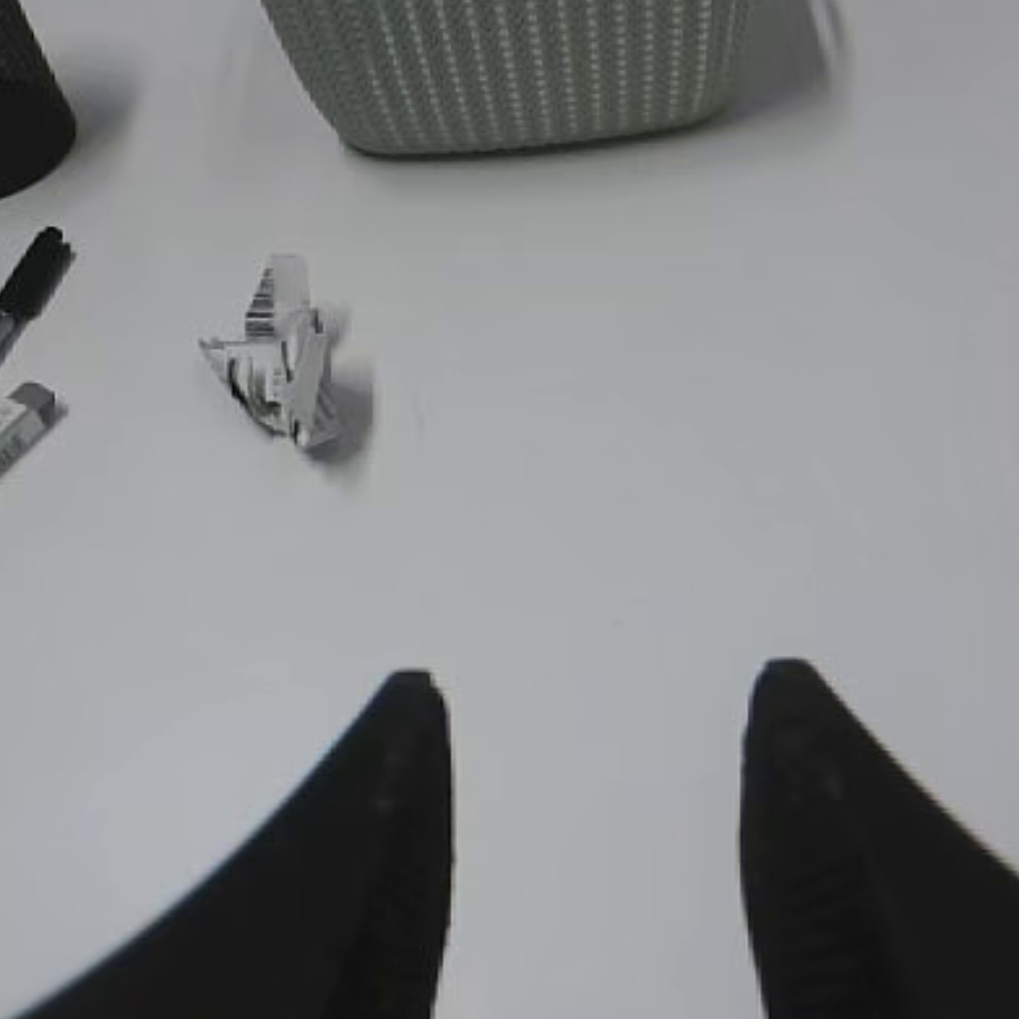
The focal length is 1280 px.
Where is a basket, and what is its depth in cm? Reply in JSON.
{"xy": [436, 40], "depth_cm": 45.9}
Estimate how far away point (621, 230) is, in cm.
48.0
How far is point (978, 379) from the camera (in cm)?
42.3
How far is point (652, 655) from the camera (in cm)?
36.8
